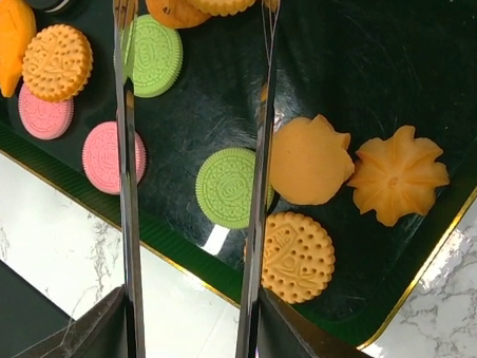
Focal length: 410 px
Swinging the camera to the right, is the round black cookie at (41, 1) lost from view later or earlier than the middle of the current shot?
Earlier.
Suppose the picture is shown in a mirror. Does the orange cookie at (57, 59) then appear on the left?
No.
Would a rightward sideways sweep of the gripper, in the camera's view, be the direction that could clip the round black cookie at (41, 1)?
No.
